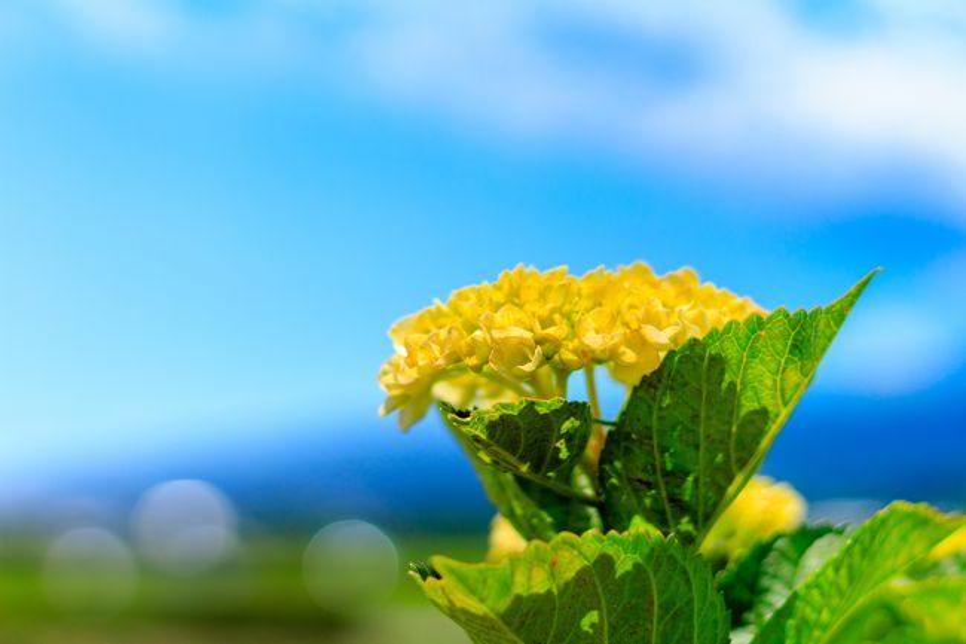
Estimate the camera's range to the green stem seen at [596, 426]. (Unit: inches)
It's roughly 26.6 in from the lens.

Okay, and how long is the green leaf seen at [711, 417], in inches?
around 5.4 in

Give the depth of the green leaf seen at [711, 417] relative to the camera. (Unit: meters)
The camera is 0.639 m from the green leaf seen at [711, 417].

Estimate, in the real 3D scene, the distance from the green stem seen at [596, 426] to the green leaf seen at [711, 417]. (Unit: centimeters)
5.5 cm

